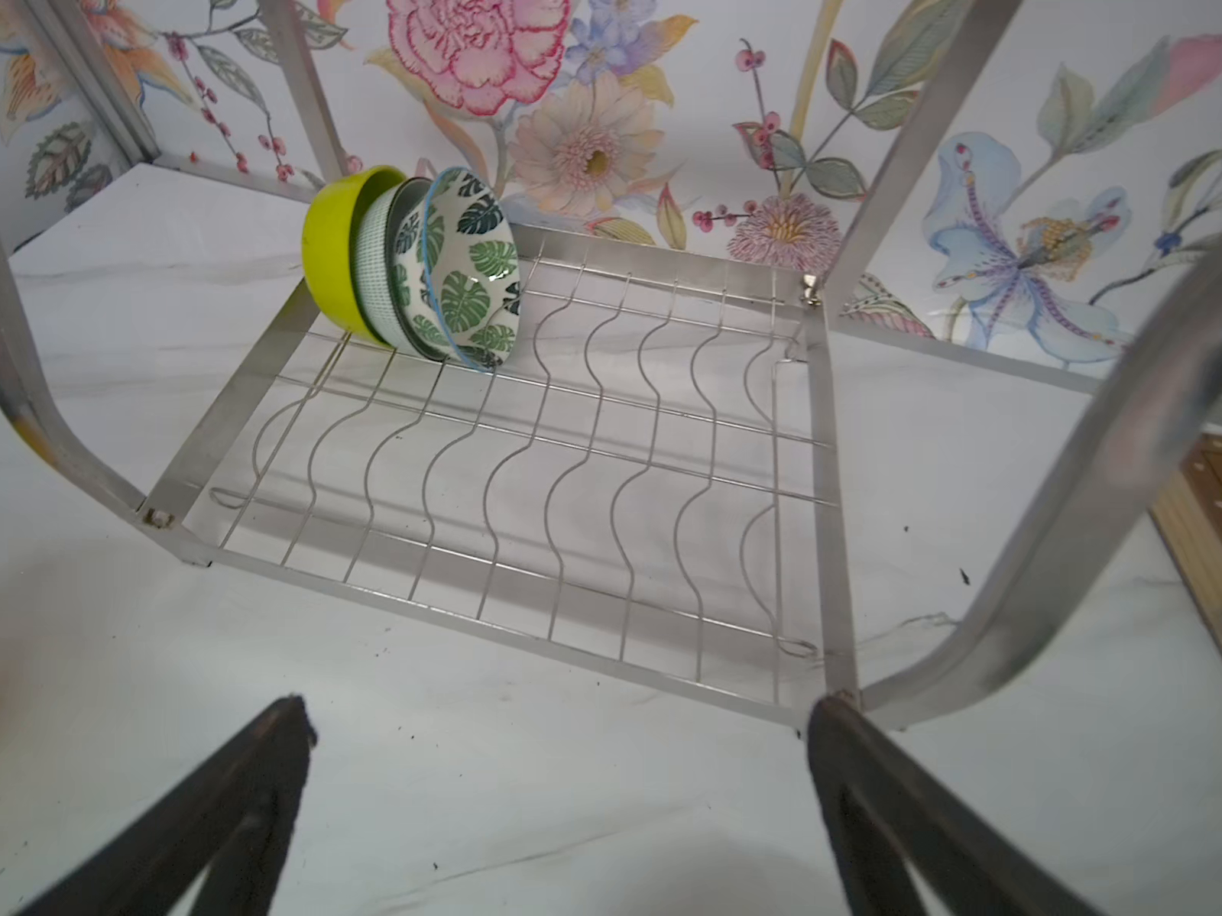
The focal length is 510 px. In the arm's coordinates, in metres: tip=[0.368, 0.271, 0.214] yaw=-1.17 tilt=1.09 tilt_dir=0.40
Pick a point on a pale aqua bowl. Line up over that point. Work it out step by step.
Pale aqua bowl: at (378, 260)
Going straight down, the gripper lands at: (543, 792)
Error right in the image ≈ -0.097 m
Error up in the image ≈ 0.240 m
Image right, in the arm's axes = (cos(yaw), sin(yaw)) = (cos(-1.17), sin(-1.17)) = (0.390, -0.921)
Image up, in the arm's axes = (-sin(yaw), cos(yaw)) = (0.921, 0.390)
Move = error right * image right + error up * image up = -0.097 * (0.390, -0.921) + 0.240 * (0.921, 0.390) = (0.183, 0.183) m
New position = tip + move = (0.368, 0.271) + (0.183, 0.183) = (0.551, 0.454) m
Length of the move = sqrt(0.183^2 + 0.183^2) = 0.259 m
Lined up before the move (within 0.02 m)? 0.259 >= 0.02, so no
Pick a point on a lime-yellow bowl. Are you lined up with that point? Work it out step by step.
Lime-yellow bowl: at (333, 246)
Going straight down, the gripper lands at: (543, 792)
Error right in the image ≈ -0.126 m
Error up in the image ≈ 0.252 m
Image right, in the arm's axes = (cos(yaw), sin(yaw)) = (cos(-1.17), sin(-1.17)) = (0.390, -0.921)
Image up, in the arm's axes = (-sin(yaw), cos(yaw)) = (0.921, 0.390)
Move = error right * image right + error up * image up = -0.126 * (0.390, -0.921) + 0.252 * (0.921, 0.390) = (0.183, 0.214) m
New position = tip + move = (0.368, 0.271) + (0.183, 0.214) = (0.551, 0.485) m
Length of the move = sqrt(0.183^2 + 0.214^2) = 0.282 m
Lined up (within 0.02 m)? 0.282 >= 0.02, so no
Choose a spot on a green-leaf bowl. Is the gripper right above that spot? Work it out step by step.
Green-leaf bowl: at (471, 279)
Going straight down, the gripper lands at: (543, 792)
Error right in the image ≈ -0.055 m
Error up in the image ≈ 0.306 m
Image right, in the arm's axes = (cos(yaw), sin(yaw)) = (cos(-1.17), sin(-1.17)) = (0.390, -0.921)
Image up, in the arm's axes = (-sin(yaw), cos(yaw)) = (0.921, 0.390)
Move = error right * image right + error up * image up = -0.055 * (0.390, -0.921) + 0.306 * (0.921, 0.390) = (0.260, 0.170) m
New position = tip + move = (0.368, 0.271) + (0.260, 0.170) = (0.628, 0.441) m
Length of the move = sqrt(0.260^2 + 0.170^2) = 0.311 m
Lined up (within 0.02 m)? 0.311 >= 0.02, so no
